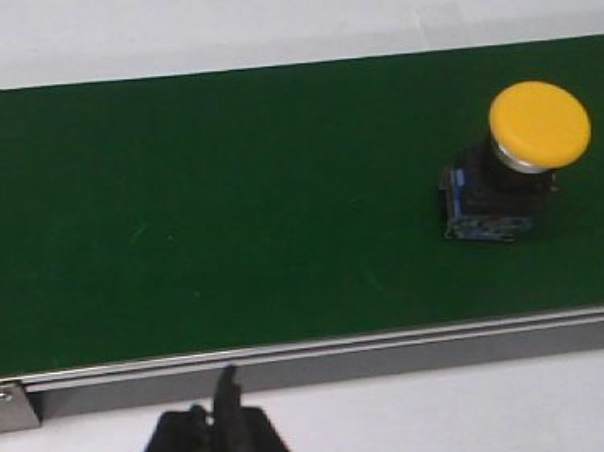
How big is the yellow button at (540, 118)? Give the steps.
Actual size ≈ 3.6 cm
Edge pixels: (540, 81), (540, 166)
Apparent size = 166 − 81 = 85 px
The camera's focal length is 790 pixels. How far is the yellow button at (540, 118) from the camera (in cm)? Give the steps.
Distance from the camera = focal length × actual size ÷ apparent size = 790 × 3.6 ÷ 85 = 33.5 cm
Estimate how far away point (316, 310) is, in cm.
34.9
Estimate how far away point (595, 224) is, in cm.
37.2
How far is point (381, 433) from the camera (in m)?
0.400
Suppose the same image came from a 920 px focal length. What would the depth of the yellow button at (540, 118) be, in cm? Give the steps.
Distance from the camera = focal length × actual size ÷ apparent size = 920 × 3.6 ÷ 85 = 39.0 cm
